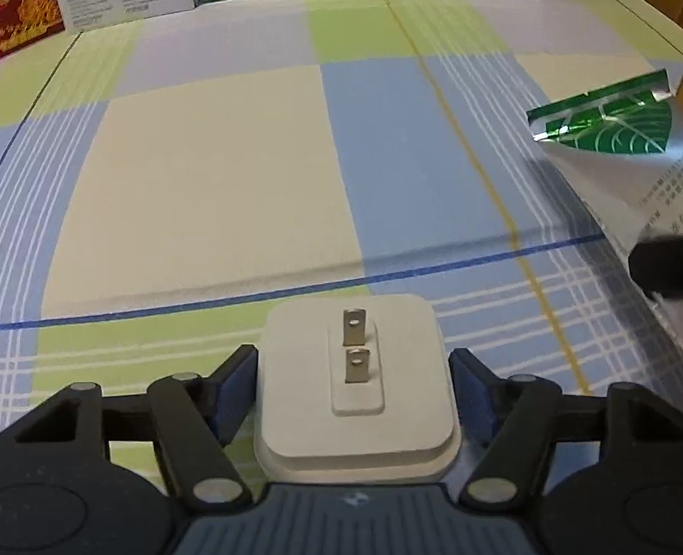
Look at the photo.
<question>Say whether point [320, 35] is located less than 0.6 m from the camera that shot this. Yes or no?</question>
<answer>yes</answer>
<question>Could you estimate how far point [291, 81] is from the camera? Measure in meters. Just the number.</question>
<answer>0.277</answer>
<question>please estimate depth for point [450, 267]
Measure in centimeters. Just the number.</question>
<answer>19.3</answer>
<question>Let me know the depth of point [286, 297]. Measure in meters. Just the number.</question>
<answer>0.186</answer>
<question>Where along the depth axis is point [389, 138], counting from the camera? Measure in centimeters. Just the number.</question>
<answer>24.3</answer>
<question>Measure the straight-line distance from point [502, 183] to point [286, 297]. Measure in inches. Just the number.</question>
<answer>4.8</answer>
